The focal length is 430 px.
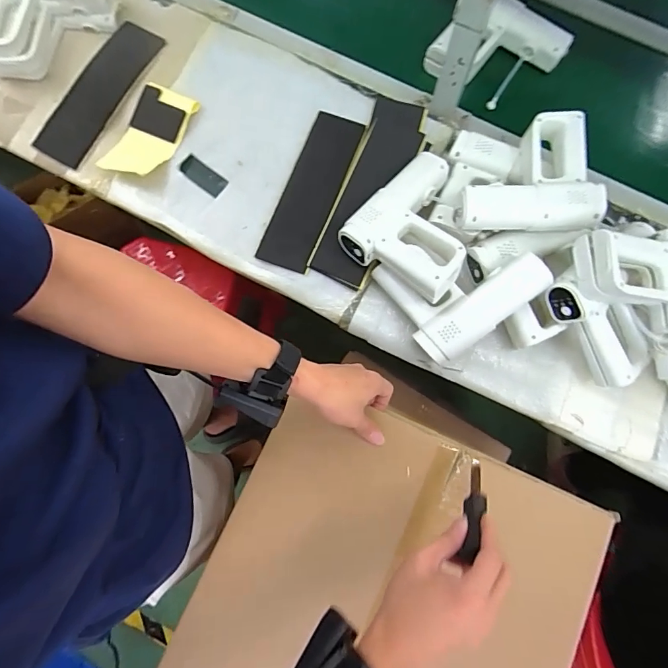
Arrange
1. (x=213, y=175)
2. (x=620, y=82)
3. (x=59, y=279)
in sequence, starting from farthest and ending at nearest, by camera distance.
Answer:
(x=620, y=82) → (x=213, y=175) → (x=59, y=279)

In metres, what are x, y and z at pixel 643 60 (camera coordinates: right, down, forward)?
(0.632, -0.558, 0.871)

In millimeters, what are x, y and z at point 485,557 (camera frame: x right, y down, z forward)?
(133, 195, 374)

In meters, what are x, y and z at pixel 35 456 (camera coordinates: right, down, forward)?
(-0.195, 0.080, 0.279)

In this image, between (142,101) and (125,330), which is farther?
(142,101)

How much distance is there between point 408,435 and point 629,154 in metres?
0.930

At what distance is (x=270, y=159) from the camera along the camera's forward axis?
785 mm

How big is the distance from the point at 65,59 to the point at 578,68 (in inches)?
41.84

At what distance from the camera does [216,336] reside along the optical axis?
14.77 inches

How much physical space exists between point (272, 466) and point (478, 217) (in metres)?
0.471

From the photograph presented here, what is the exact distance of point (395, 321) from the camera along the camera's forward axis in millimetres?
721

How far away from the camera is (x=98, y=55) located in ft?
2.784

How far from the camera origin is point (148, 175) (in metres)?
0.763

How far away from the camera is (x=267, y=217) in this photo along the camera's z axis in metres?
0.750

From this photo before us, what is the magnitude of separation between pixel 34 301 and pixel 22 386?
0.062 meters

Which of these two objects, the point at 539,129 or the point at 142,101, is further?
the point at 142,101

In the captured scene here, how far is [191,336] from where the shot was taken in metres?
0.365

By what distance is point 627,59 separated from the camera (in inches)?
34.84

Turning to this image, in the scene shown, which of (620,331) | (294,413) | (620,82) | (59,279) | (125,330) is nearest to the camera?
(59,279)

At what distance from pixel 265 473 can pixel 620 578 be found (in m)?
0.812

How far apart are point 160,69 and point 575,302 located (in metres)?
0.859

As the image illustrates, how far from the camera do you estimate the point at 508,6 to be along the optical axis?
78.8 cm

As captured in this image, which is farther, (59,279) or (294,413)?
(294,413)
